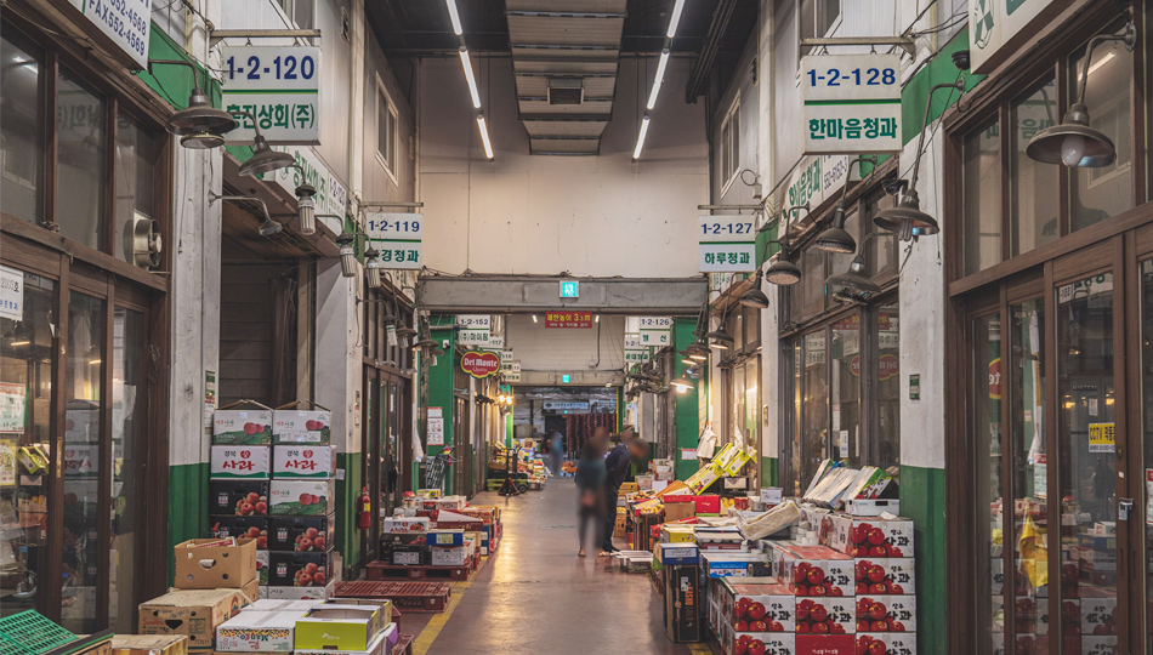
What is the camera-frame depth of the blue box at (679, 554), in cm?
737.5
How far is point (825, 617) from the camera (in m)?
6.062
